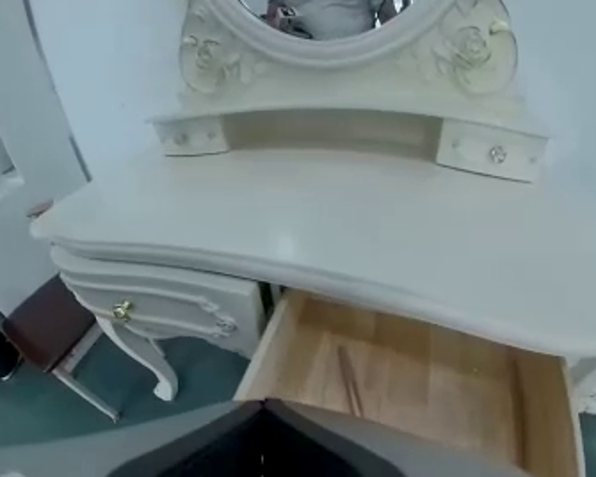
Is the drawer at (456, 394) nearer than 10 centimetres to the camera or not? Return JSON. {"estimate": false}
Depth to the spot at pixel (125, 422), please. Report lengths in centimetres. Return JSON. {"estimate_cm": 68.6}
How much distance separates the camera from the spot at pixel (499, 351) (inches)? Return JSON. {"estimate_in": 11.3}
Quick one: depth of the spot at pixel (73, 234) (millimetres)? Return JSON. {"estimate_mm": 320}
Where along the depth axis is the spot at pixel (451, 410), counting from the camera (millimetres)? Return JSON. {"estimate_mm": 242}
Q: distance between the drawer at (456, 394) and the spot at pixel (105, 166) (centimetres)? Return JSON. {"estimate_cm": 115.9}
